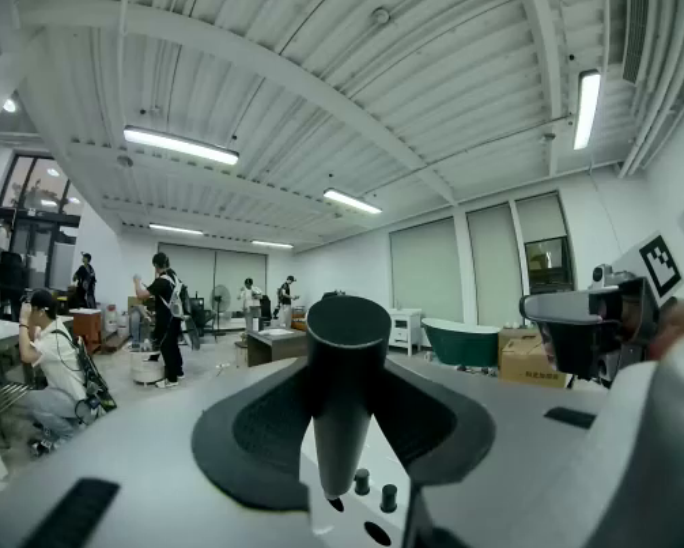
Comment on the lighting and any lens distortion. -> Lit by ceiling tube lights, with strong fisheye distortion.
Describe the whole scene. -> A wide-angle view shows a large white room with several people standing or sitting at a distance, some wearing caps and backpack-like gear. A dark cylindrical object with flared sides rises in the foreground, with part of a device and a black-and-white square marker at the right. A green bathtub, a cardboard box and a white cabinet stand near the far wall.
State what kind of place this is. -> It is a spacious indoor room, like a workshop or studio, with white walls and a high white ceiling.
how far apart point (499, 291) and point (415, 329)
Report lengths in meters. -> 1.64
